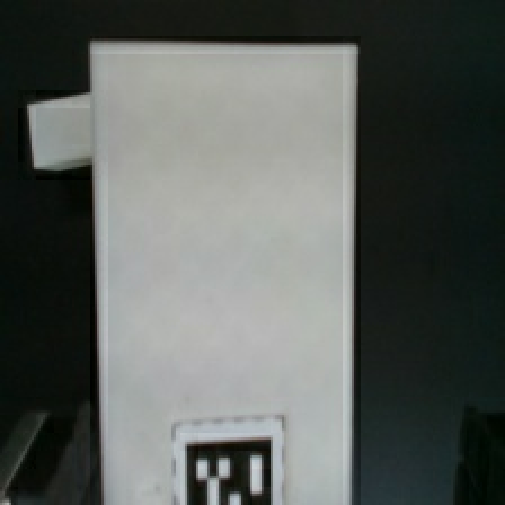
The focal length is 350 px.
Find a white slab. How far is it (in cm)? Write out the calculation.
Pixel: (224, 172)
Edge pixels: (98, 273), (352, 273)
Apparent span = 352 − 98 = 254 px
Actual span ≈ 5.5 cm
Distance from the camera = focal length × actual span ÷ apparent span = 350 × 5.5 ÷ 254 = 7.6 cm
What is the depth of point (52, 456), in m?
0.06
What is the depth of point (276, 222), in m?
0.08
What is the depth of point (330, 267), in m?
0.08
